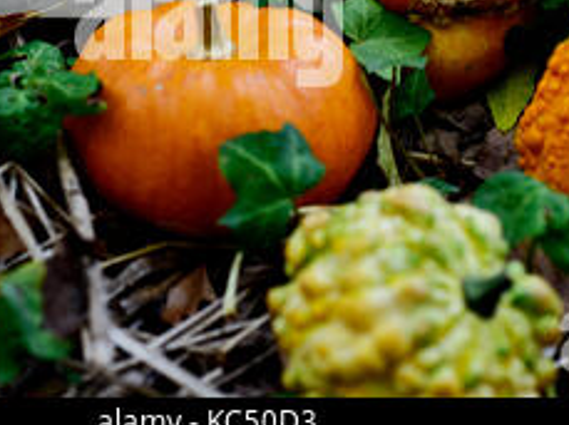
Distance, the spot at pixel [247, 83] to the orange pumpkin at [214, 105]?
Answer: Roughly 0.014 m
For this image, is the orange pumpkin at [214, 105] less than 0.7 m away from the camera? Reply YES or NO.
Answer: YES
What's the z-distance of the spot at pixel [115, 175] from the camera?
Answer: Roughly 0.539 m
what depth is the spot at pixel [247, 83] at
Answer: Roughly 0.535 m
Say the depth of the spot at pixel [359, 1].
Answer: Roughly 0.576 m
How far is the spot at pixel [336, 249] from where the picture was taken?
Answer: Roughly 0.454 m
